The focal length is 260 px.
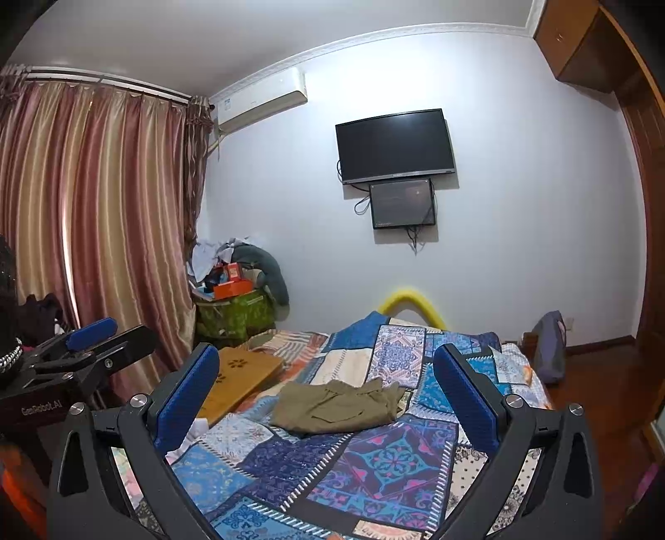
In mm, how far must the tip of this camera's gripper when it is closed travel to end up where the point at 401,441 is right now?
398

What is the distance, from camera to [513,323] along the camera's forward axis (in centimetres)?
135.4

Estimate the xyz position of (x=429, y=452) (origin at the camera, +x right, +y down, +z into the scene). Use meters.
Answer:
(0.185, 0.313, 0.349)

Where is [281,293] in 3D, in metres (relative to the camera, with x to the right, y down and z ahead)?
(-0.326, 0.131, 1.899)

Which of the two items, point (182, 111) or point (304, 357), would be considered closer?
point (304, 357)

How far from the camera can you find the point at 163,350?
149.1cm

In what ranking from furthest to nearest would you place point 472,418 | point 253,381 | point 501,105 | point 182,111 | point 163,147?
point 182,111 → point 163,147 → point 501,105 → point 253,381 → point 472,418

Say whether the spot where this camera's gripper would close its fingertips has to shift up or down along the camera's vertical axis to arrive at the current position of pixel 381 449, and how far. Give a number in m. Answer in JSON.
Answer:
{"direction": "down", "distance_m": 0.276}

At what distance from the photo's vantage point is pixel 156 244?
62.11 inches

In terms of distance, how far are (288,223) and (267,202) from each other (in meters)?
0.261

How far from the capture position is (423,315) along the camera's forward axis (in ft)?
5.177

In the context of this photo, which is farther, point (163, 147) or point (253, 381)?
point (163, 147)

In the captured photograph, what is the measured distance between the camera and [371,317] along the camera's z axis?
1023 mm

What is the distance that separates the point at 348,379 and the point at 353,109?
1682 mm

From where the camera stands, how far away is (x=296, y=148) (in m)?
1.749

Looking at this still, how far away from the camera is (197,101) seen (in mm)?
1827

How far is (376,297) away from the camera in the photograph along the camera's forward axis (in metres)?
1.713

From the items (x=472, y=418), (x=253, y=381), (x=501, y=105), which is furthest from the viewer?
(x=501, y=105)

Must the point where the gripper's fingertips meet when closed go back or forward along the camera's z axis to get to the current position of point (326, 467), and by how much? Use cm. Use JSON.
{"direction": "forward", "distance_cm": 21.2}

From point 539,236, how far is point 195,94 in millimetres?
3096

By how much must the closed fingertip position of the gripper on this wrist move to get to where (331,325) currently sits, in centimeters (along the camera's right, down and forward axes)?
(4.7, 32.7, 175.1)

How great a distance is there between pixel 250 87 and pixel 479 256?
2.173 metres

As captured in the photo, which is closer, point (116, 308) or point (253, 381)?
point (253, 381)

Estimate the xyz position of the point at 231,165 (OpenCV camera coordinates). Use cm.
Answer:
(-82.9, -97.8, 202.1)

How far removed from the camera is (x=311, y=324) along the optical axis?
6.392ft

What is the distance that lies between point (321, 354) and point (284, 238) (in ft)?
3.908

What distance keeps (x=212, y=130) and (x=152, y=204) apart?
104.9cm
